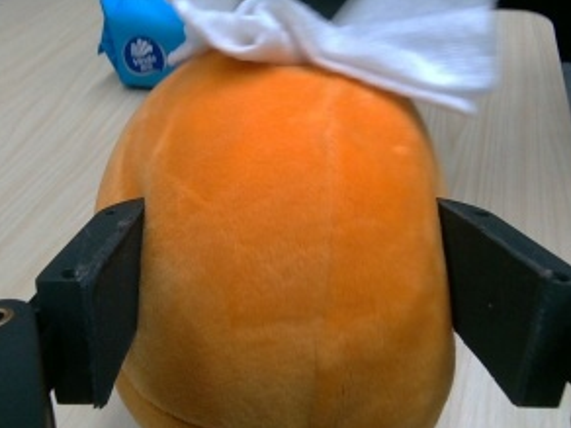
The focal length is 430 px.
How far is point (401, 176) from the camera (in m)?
0.078
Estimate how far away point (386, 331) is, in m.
0.070
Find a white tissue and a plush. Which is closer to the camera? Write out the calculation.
White tissue: at (405, 40), depth: about 10.4 cm
Plush: at (274, 155), depth: about 7.4 cm
Depths: 7.4 < 10.4
Answer: plush
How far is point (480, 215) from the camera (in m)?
0.086
